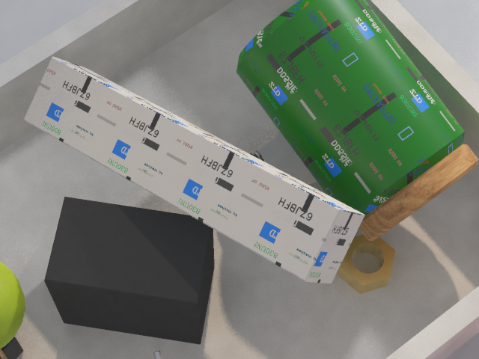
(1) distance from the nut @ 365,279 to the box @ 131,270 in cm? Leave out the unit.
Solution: 15.6
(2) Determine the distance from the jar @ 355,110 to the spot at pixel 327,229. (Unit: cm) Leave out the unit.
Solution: 8.6
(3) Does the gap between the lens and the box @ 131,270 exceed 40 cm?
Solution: Yes
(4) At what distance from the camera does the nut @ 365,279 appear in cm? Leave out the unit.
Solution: 70.1
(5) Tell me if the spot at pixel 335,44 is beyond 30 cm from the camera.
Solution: Yes
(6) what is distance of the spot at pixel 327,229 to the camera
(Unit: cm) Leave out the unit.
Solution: 58.3
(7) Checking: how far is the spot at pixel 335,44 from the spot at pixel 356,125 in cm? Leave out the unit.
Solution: 4.8
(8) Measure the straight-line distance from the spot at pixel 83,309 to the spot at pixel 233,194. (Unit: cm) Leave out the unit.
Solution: 12.8
